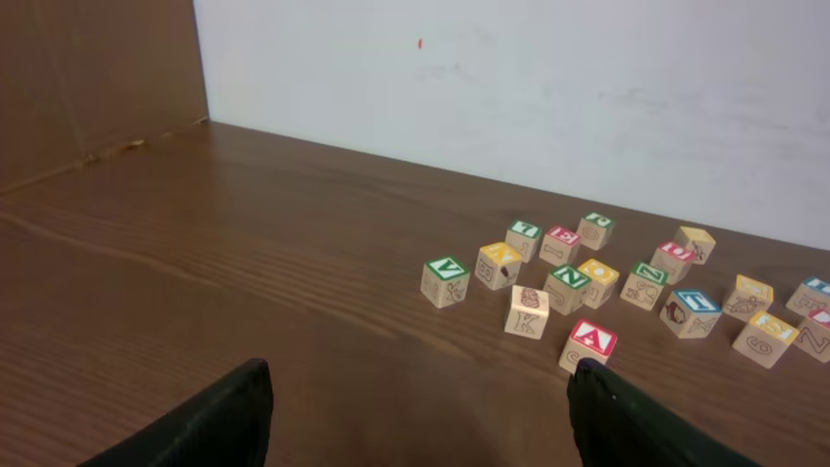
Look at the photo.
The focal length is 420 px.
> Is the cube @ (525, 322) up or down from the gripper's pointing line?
down
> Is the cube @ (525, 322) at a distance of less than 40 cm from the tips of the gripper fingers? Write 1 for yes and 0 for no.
1
